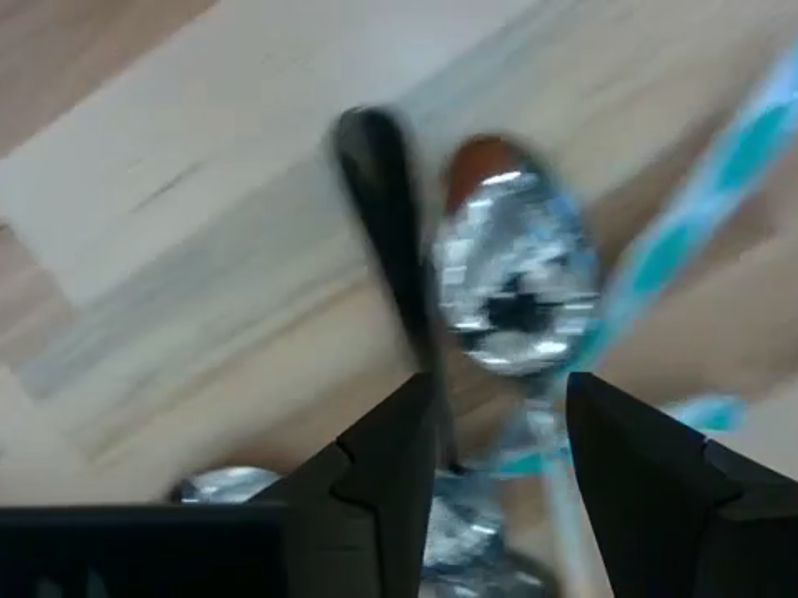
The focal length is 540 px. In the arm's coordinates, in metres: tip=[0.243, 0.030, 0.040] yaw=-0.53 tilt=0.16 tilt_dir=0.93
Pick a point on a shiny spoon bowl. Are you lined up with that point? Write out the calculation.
Shiny spoon bowl: pixel (514, 296)
Where the gripper would land: (489, 352)
Offset right in the picture ~ 0.007 m
Offset up in the picture ~ 0.014 m
Picture right, in the arm's axes = (cos(yaw), sin(yaw)) = (cos(-0.53), sin(-0.53)) = (0.863, -0.506)
Picture up, in the arm's axes = (-sin(yaw), cos(yaw)) = (0.506, 0.863)
Move = offset right * picture right + offset up * picture up = 0.007 * (0.863, -0.506) + 0.014 * (0.506, 0.863) = (0.013, 0.009) m
Goal = tip + move = (0.243, 0.030) + (0.013, 0.009) = (0.256, 0.039) m
Length of the move = sqrt(0.013**2 + 0.009**2) = 0.016 m
Lined up (within 0.02 m)? 0.016 < 0.02, so yes
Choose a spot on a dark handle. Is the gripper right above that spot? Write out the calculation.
Dark handle: pixel (389, 235)
Where the gripper would land: (489, 352)
Offset right in the picture ~ -0.026 m
Offset up in the picture ~ 0.030 m
Picture right, in the arm's axes = (cos(yaw), sin(yaw)) = (cos(-0.53), sin(-0.53)) = (0.863, -0.506)
Picture up, in the arm's axes = (-sin(yaw), cos(yaw)) = (0.506, 0.863)
Move = offset right * picture right + offset up * picture up = -0.026 * (0.863, -0.506) + 0.030 * (0.506, 0.863) = (-0.007, 0.039) m
Goal = tip + move = (0.243, 0.030) + (-0.007, 0.039) = (0.236, 0.069) m
Length of the move = sqrt((-0.007)**2 + 0.039**2) = 0.040 m
Lined up (within 0.02 m)? 0.040 >= 0.02, so no
